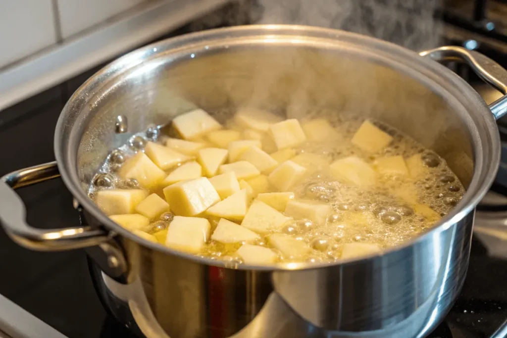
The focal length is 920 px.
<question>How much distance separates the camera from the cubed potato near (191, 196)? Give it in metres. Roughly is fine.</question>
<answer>0.53 m.</answer>
